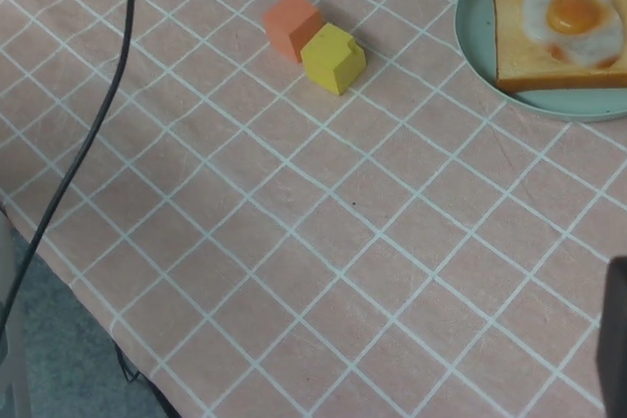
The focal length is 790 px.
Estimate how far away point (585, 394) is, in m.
0.471
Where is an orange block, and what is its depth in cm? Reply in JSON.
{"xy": [290, 21], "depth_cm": 61.3}
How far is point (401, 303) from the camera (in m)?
0.519
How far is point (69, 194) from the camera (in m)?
0.606
